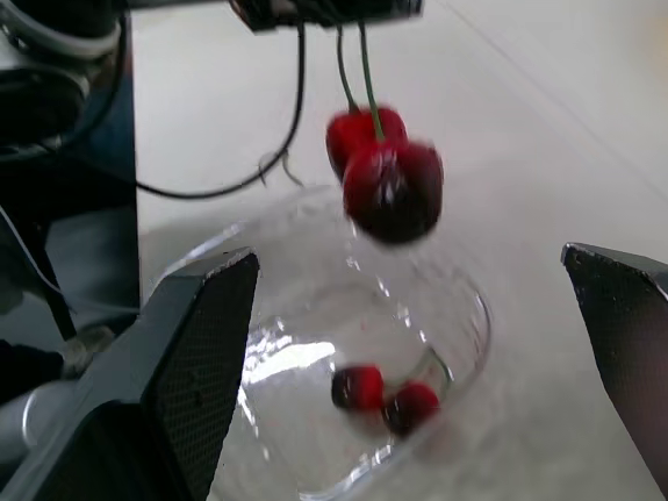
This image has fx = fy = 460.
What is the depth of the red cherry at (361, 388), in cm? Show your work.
True span ~ 2.9 cm
Edges: (331, 388), (382, 388)
Span in the image = 382 - 331 = 51 px
Depth = focal length * true span / span in the image = 460 * 2.9 / 51 = 26.2 cm
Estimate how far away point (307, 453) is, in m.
0.250
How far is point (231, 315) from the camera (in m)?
0.083
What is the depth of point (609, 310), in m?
0.084
